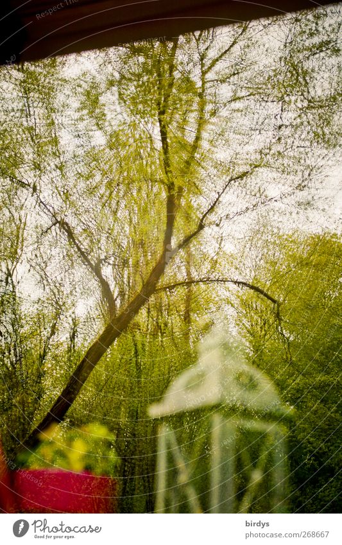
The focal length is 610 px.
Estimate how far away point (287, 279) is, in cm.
82.8
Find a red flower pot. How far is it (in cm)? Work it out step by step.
Position in the image: (63, 492)
Edges: (13, 488), (115, 495)
Apparent span = √((115 − 13)² + (495 − 488)²) = 102 px
Actual span ≈ 13.7 cm
Depth = focal length × actual span ÷ apparent span = 610 × 13.7 ÷ 102 = 81.9 cm
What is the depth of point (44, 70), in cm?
91.1
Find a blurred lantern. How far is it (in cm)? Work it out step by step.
Position in the image: (221, 438)
Edges: (220, 335), (221, 512)
Apparent span = √((221 − 220)² + (512 − 335)²) = 177 px
Actual span ≈ 23.4 cm
Depth = focal length × actual span ÷ apparent span = 610 × 23.4 ÷ 177 = 80.6 cm
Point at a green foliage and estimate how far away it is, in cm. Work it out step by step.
Position in the image: (74, 450)
Edges: (19, 456), (114, 449)
Apparent span = √((114 − 19)² + (456 − 449)²) = 95 px
Actual span ≈ 12.9 cm
Depth = focal length × actual span ÷ apparent span = 610 × 12.9 ÷ 95 = 82.8 cm
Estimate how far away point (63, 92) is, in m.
0.900
